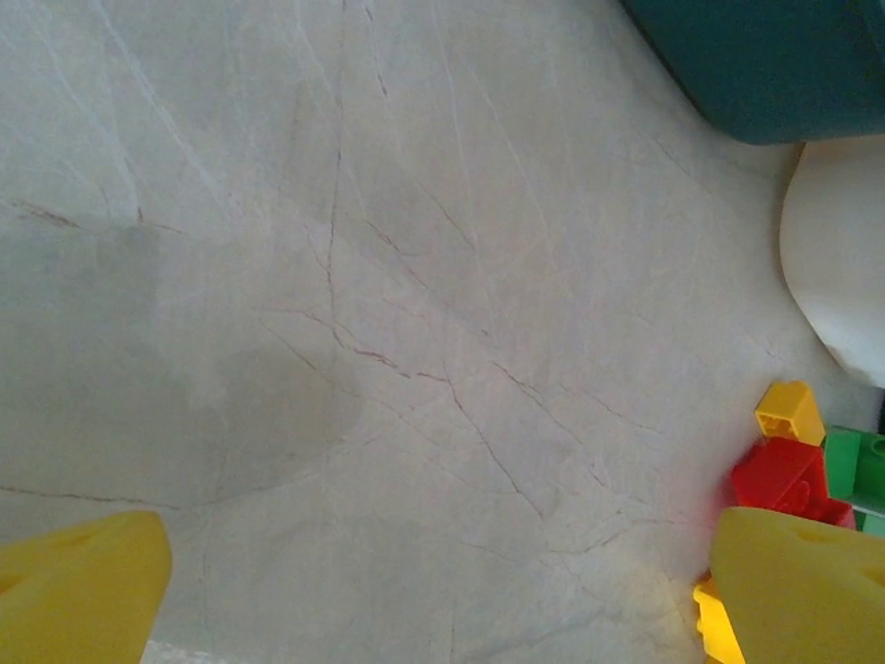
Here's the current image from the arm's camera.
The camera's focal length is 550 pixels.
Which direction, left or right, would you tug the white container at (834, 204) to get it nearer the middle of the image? left
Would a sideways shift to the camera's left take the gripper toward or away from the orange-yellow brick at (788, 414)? away from
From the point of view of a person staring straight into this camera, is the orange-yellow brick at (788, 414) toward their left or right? left
